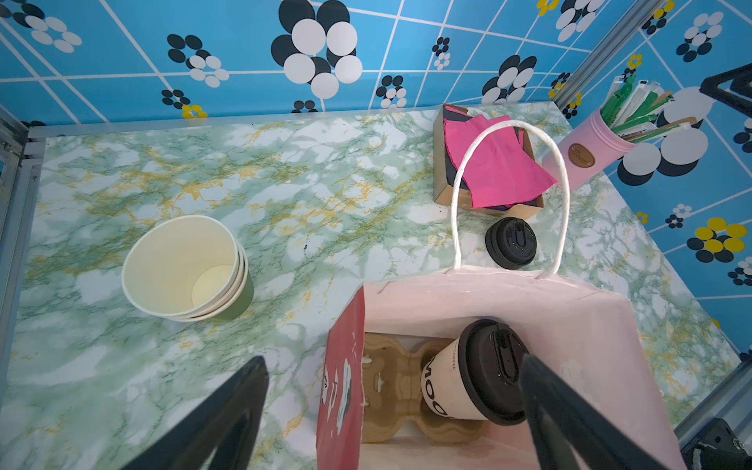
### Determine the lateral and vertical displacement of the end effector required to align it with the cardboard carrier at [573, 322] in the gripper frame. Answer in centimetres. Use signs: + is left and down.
[-16.4, 9.7]

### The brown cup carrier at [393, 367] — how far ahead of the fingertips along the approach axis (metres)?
0.165

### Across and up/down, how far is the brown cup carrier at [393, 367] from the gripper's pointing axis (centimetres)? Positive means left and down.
[-0.4, 23.2]

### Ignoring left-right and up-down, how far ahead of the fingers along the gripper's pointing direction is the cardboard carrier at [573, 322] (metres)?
0.108

